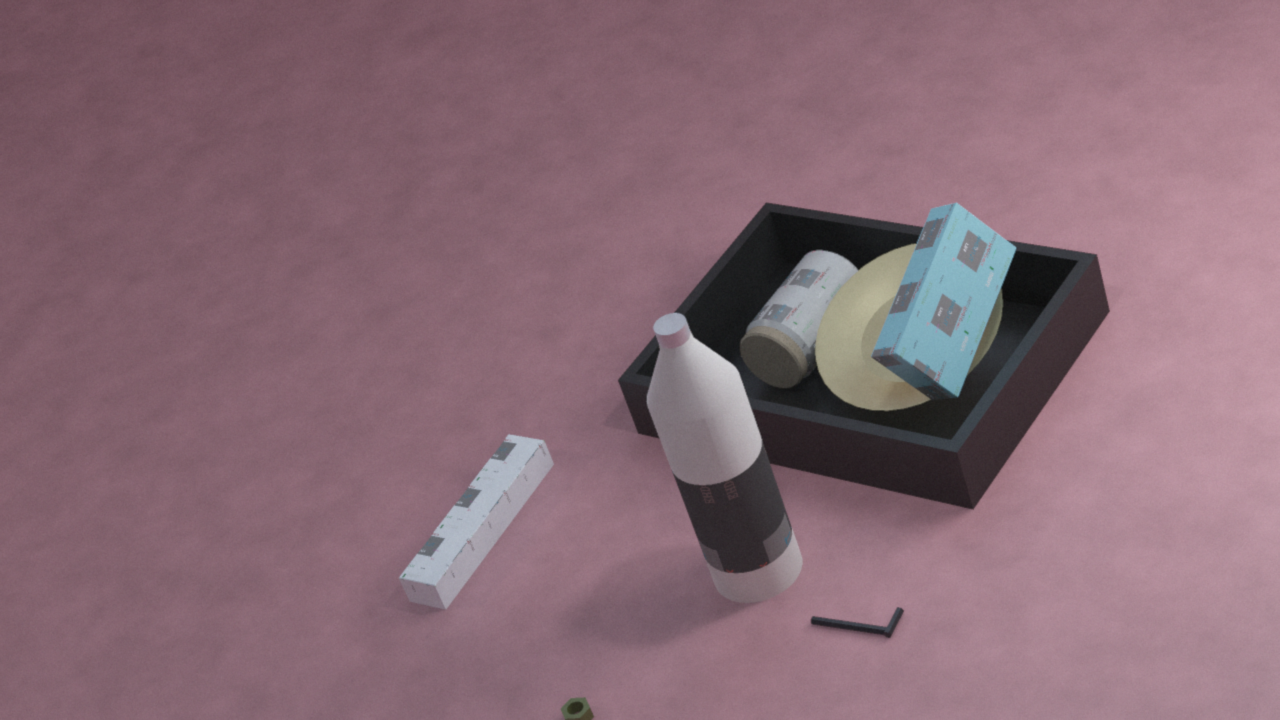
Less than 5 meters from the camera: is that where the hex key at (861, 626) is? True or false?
true
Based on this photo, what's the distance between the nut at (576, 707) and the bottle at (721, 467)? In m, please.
0.27 meters
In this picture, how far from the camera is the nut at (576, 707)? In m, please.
2.43 meters
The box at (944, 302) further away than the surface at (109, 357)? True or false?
false
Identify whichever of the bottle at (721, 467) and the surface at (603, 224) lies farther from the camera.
the surface at (603, 224)
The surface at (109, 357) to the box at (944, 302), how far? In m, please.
1.10 meters
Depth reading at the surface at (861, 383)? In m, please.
2.62 meters
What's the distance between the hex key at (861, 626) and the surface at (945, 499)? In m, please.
0.17 meters
